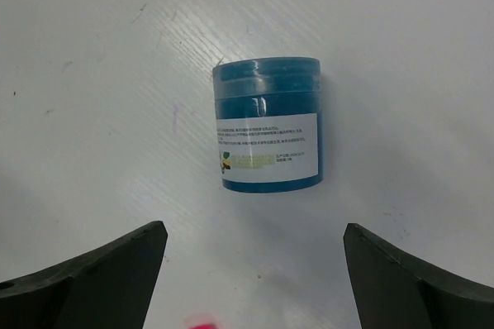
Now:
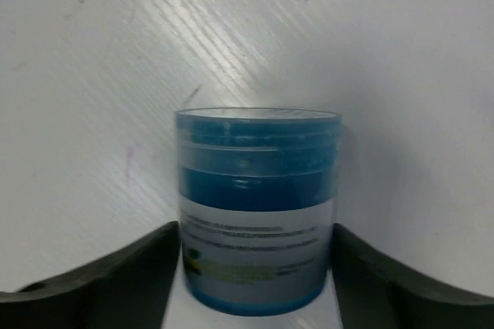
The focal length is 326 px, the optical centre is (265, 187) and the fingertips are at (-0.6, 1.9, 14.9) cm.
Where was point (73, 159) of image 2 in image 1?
[137, 118]
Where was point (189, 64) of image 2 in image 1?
[214, 43]
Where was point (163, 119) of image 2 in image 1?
[198, 85]
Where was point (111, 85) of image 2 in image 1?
[162, 64]
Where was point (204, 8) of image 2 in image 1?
[221, 5]
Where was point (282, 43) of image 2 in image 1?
[276, 22]
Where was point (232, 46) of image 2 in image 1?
[242, 29]
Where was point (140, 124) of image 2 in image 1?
[182, 89]
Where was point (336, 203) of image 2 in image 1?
[319, 123]
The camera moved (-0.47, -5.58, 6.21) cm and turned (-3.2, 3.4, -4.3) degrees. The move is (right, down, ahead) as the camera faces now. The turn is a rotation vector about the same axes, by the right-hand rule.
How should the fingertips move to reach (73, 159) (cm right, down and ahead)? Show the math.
In image 1: (137, 118)
Lens distortion: small
Corrected for the turn = (137, 118) rotated by (3.2, -3.4, 4.3) degrees = (119, 86)
Shift in y = 86 − 159 = -73 px
Pixels from centre = 86 − 187 = -101 px
Depth = (focal length × move down − pixels from centre × move ahead) / shift = (326 × (-5.58) − (-101) × 6.21) / (-73) = (-1819.08 − (-627.21)) / (-73) = -1191.87 / (-73) = 16.3 cm
Right of the camera ≈ -9.8 cm
Down from the camera ≈ -1.4 cm
From the fingertips = (right, down, depth) − fingertips = (-9.8, -1.4, 16.3) − (-0.6, 1.9, 14.9) = (-9.2, -3.3, 1.4) cm
Would closing now pinch that exact spot? no
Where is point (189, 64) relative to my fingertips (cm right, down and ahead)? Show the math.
In image 1: (214, 43)
Lens distortion: small
Corrected for the turn = (214, 43) rotated by (3.2, -3.4, 4.3) degrees = (204, 15)
Shift in y = 15 − 64 = -49 px
Pixels from centre = 15 − 187 = -172 px
Depth = (focal length × move down − pixels from centre × move ahead) / shift = (326 × (-5.58) − (-172) × 6.21) / (-49) = (-1819.08 − (-1068.12)) / (-49) = -750.96 / (-49) = 15.3 cm
Right of the camera = (x − centre x) × depth / focal length = (189 − 265) × 15.3 / 326 = -3.6 cm
Down from the camera = (y − centre y) × depth / focal length = (64 − 187) × 15.3 / 326 = -5.8 cm
From the fingertips = (right, down, depth) − fingertips = (-3.6, -5.8, 15.3) − (-0.6, 1.9, 14.9) = (-3.0, -7.7, 0.4) cm
Would closing now pinch that exact spot? no
